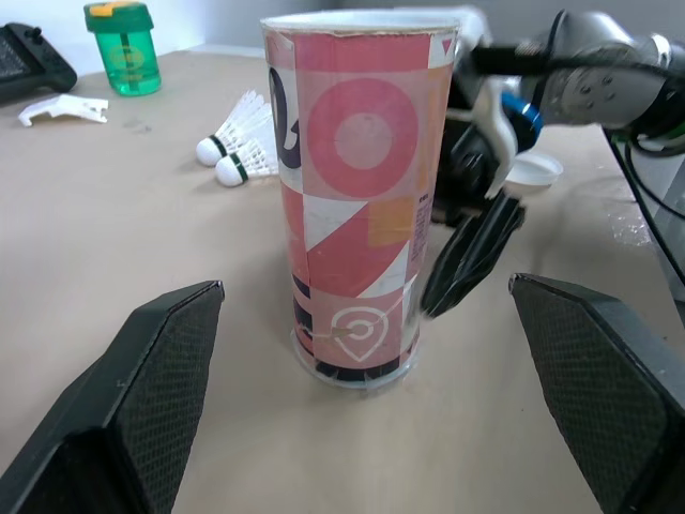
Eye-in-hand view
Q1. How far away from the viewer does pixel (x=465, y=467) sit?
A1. Roughly 149 mm.

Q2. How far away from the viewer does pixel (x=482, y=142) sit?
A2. Roughly 206 mm.

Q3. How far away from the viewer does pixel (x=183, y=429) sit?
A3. Roughly 75 mm.

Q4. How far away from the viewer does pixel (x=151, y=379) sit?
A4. Roughly 65 mm.

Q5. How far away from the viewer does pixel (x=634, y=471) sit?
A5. Roughly 61 mm.

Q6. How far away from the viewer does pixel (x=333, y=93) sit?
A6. Roughly 120 mm.

